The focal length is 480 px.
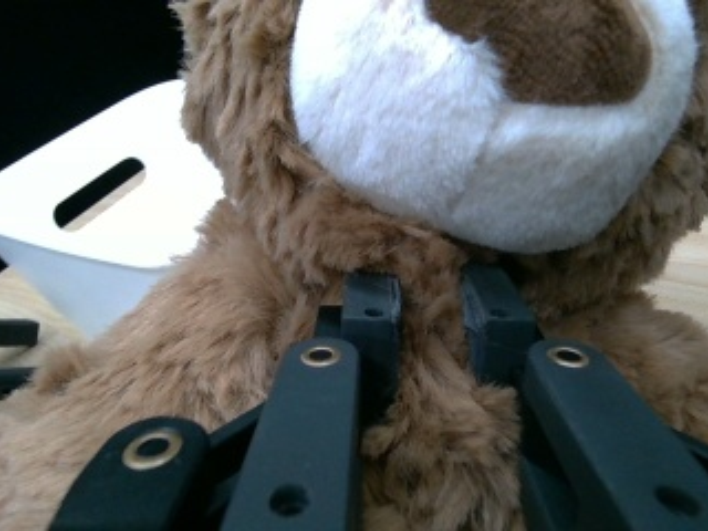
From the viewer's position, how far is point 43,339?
455mm

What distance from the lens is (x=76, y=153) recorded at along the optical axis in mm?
370

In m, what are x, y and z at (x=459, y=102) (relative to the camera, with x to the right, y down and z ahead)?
(0.018, -0.028, 0.081)

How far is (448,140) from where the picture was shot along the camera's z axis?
0.084 metres

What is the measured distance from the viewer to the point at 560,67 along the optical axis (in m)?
0.077

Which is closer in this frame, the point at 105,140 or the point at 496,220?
the point at 496,220

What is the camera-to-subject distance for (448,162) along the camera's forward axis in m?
0.085

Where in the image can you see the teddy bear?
(242, 310)

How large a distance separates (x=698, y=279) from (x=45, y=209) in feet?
1.427

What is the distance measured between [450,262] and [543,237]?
18mm

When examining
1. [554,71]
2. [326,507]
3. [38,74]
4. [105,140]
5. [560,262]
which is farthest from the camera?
[38,74]

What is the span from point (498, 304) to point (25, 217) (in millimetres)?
358

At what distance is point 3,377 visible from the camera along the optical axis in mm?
357

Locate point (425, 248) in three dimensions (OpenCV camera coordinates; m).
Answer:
(0.014, -0.003, 0.095)

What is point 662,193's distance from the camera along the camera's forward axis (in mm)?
92

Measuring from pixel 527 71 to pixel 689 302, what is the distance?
25.7 cm

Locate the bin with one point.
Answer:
(76, 222)

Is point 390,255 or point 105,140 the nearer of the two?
point 390,255

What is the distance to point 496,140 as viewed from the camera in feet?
0.266
